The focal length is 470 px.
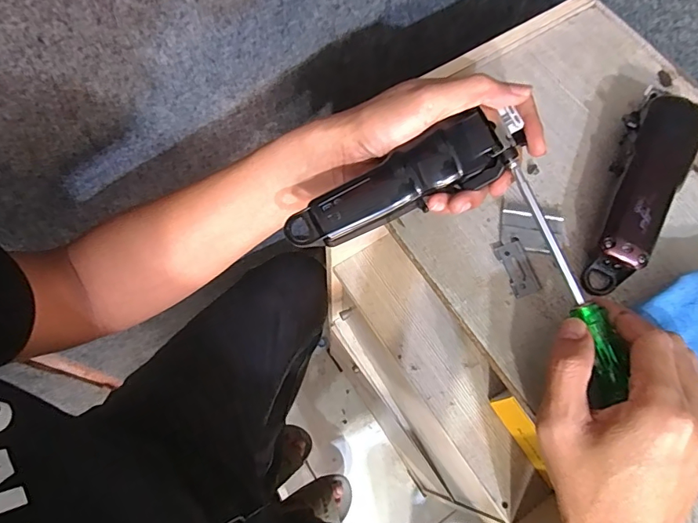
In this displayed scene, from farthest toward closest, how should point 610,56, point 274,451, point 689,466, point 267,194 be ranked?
1. point 274,451
2. point 610,56
3. point 267,194
4. point 689,466

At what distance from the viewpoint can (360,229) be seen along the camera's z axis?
33.2 centimetres

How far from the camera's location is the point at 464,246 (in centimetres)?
36.4

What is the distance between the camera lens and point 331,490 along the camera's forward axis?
99.7 cm

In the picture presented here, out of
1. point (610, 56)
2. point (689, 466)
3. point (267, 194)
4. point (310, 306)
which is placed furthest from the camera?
point (310, 306)

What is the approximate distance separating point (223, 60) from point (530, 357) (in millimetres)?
374

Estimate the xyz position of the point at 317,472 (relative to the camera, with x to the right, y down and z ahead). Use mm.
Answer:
(-75, 495, 1101)

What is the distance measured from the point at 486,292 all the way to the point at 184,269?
0.789 ft

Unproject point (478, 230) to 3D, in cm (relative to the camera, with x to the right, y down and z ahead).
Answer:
(10.0, -2.4, 36.8)

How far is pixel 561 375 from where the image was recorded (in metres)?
0.273

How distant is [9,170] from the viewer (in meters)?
0.404

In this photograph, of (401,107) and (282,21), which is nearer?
(401,107)

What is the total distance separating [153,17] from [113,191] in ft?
0.637

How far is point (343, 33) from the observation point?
0.516 metres

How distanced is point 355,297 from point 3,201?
1.300ft

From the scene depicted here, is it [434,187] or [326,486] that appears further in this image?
[326,486]

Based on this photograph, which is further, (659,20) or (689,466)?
(659,20)

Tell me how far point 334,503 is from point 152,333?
0.518m

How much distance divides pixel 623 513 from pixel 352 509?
924 mm

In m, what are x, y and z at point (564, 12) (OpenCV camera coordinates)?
(0.198, -0.230, 0.443)

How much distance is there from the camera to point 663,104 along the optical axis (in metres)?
0.366

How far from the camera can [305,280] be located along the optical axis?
0.724 meters

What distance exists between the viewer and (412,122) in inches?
12.37
